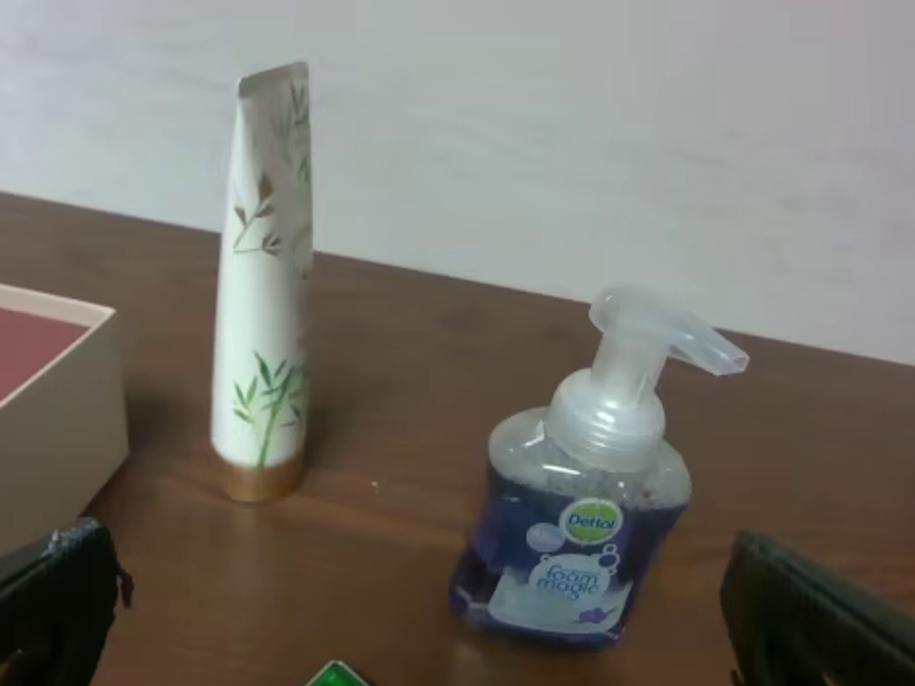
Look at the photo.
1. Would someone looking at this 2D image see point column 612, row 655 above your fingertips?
No.
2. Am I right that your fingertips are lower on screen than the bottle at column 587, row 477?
Yes.
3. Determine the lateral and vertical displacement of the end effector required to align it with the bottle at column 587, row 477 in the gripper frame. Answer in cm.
Move the gripper 6.4 cm to the right and 6.9 cm down.
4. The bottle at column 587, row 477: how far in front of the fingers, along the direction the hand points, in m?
Looks like 0.120 m.
